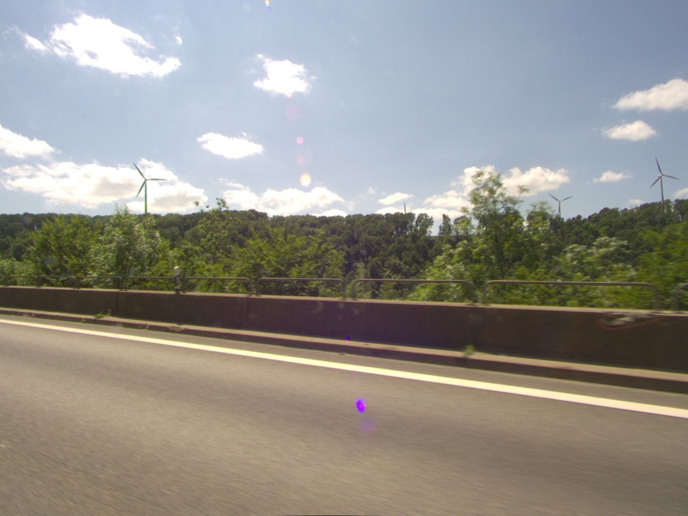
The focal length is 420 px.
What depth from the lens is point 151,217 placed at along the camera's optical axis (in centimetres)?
2271

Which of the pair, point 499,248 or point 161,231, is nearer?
point 499,248

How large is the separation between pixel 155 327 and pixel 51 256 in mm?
18887

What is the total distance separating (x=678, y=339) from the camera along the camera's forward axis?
18.6ft

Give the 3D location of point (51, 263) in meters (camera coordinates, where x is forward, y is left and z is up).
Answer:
(25.09, 17.89, -0.31)

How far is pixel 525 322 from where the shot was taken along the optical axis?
659cm

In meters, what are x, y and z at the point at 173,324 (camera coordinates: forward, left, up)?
(10.15, 4.17, -1.56)

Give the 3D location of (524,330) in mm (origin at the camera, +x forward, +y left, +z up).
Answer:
(6590, -2773, -1082)

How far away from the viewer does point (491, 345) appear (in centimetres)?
680

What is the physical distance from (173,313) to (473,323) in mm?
7490

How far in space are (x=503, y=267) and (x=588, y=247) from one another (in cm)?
335

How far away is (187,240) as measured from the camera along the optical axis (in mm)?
26516

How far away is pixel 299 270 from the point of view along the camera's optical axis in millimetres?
15975

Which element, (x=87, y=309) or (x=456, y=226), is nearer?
(x=87, y=309)

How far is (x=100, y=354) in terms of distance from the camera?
7324 millimetres

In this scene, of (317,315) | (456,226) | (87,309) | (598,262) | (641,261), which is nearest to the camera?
(317,315)

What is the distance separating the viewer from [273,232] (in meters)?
18.1

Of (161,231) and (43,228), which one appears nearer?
(161,231)

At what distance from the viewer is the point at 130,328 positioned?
10319mm

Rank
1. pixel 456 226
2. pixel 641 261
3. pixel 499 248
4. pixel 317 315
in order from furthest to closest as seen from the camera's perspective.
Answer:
pixel 456 226
pixel 499 248
pixel 641 261
pixel 317 315

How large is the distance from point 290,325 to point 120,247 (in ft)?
51.3

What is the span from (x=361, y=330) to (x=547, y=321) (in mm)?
3151

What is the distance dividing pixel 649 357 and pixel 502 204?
51.5 ft
